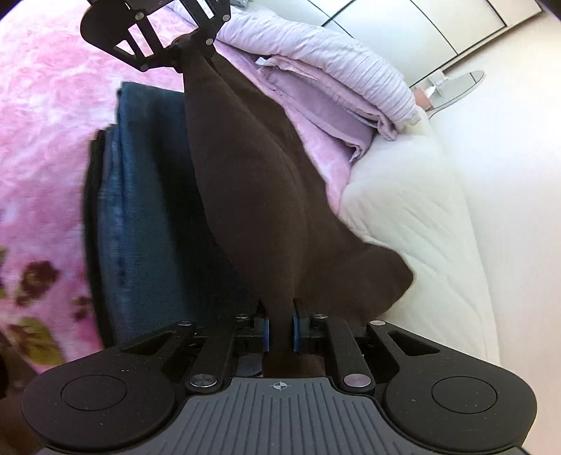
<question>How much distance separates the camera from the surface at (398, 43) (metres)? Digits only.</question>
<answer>1.427</answer>
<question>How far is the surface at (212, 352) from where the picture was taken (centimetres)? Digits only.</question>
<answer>7.0</answer>
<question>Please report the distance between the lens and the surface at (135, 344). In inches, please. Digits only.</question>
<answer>2.8</answer>
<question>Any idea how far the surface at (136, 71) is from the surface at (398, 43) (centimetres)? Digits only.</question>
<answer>200.1</answer>
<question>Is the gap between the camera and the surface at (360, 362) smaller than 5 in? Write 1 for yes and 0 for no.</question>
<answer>1</answer>
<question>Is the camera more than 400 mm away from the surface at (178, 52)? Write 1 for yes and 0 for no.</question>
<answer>0</answer>
